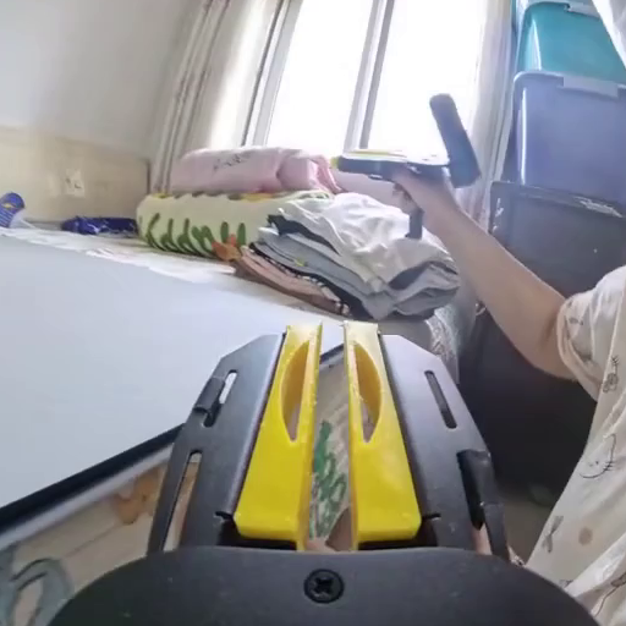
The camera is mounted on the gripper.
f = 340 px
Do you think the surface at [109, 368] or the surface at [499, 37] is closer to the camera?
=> surface at [109, 368]
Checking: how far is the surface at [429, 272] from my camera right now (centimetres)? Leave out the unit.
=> 134
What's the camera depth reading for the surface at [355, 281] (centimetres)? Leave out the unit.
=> 126
